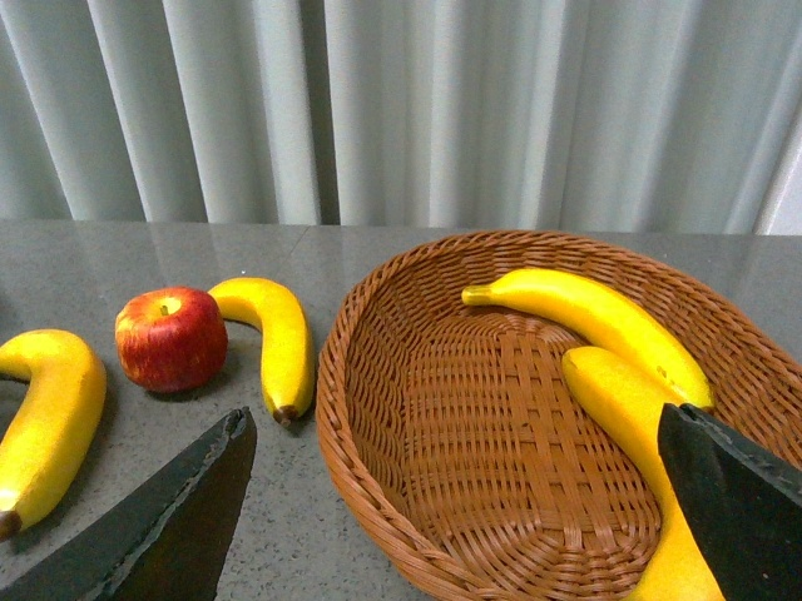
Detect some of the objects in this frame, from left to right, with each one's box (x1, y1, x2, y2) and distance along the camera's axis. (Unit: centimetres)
1. white curtain: [0, 0, 802, 233]; 57.2 cm
2. yellow banana: [0, 329, 107, 540]; 26.6 cm
3. red apple: [115, 287, 228, 393]; 32.4 cm
4. yellow banana: [209, 277, 315, 426]; 33.0 cm
5. brown wicker basket: [316, 230, 802, 600]; 30.2 cm
6. yellow banana: [461, 268, 714, 409]; 35.0 cm

